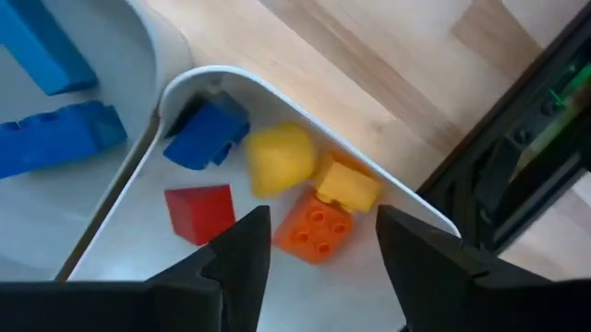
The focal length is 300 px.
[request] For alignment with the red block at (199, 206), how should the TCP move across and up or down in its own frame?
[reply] To center the red block at (199, 206) on the tool axis, the gripper moves 7.2 cm to the left and 2.9 cm down.
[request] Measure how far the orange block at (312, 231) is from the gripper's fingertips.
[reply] 8.0 cm from the fingertips.
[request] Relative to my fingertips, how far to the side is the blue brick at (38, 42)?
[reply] Roughly 12.6 cm to the left.
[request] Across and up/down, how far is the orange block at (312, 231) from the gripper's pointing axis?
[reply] The gripper should go 0.4 cm to the left and 4.7 cm down.
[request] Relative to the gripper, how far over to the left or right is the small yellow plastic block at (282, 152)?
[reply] Estimate: 2.1 cm to the left.
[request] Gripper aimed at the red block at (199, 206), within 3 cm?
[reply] No
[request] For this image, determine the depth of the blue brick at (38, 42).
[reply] Close to 13.0 cm.
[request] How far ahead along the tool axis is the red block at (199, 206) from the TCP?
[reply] About 6.4 cm.
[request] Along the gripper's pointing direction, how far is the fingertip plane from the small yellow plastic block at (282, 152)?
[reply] Around 4.8 cm forward.
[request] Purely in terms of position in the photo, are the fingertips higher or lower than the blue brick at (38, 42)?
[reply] The fingertips are lower in the photo.
